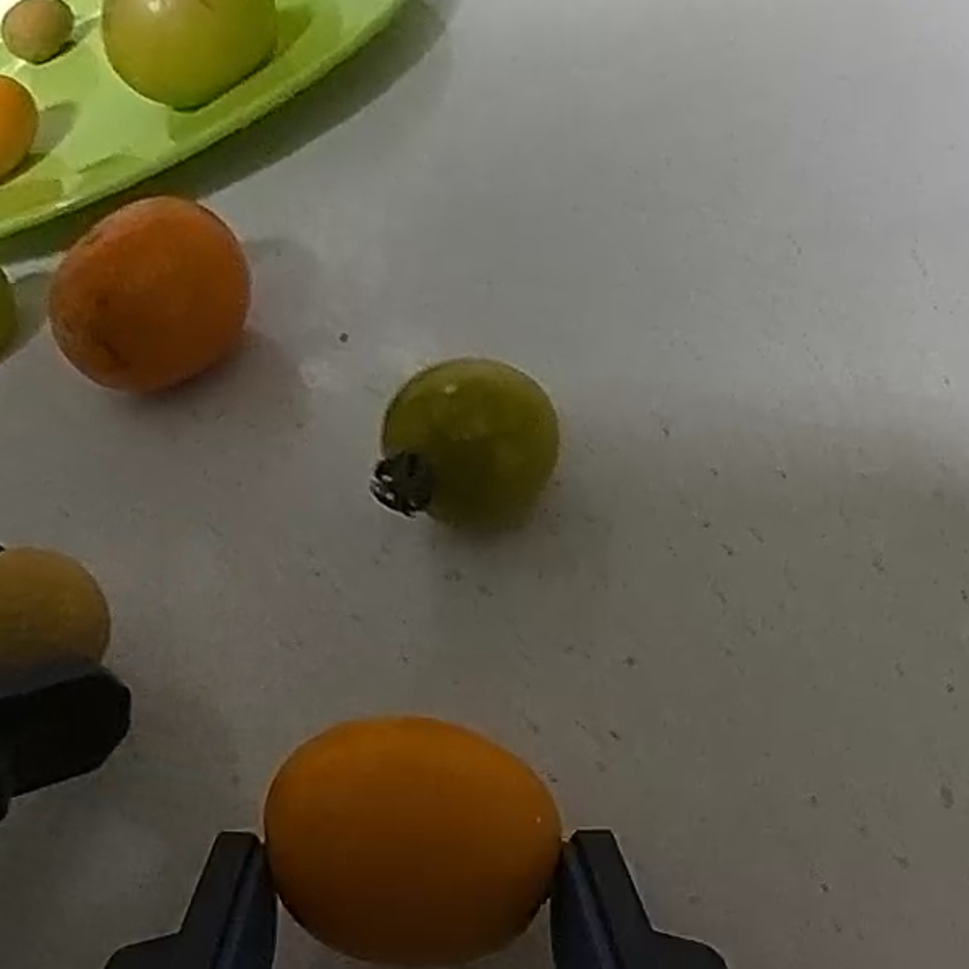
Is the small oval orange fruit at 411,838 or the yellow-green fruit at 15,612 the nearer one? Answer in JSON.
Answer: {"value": "small oval orange fruit"}
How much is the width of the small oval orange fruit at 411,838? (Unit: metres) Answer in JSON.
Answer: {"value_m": 0.034}
